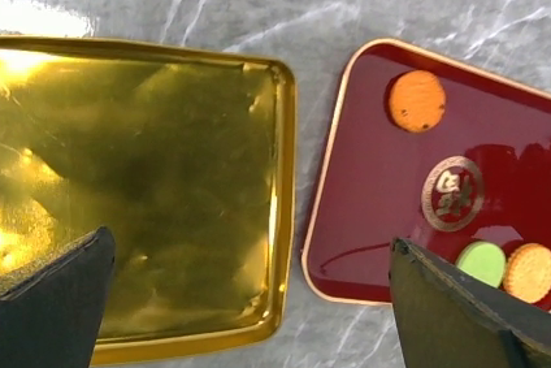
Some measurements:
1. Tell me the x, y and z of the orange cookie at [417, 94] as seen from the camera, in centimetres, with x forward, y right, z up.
[33.7, 9.8, 6.0]
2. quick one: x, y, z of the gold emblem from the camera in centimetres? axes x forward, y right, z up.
[36.8, 13.5, -0.2]
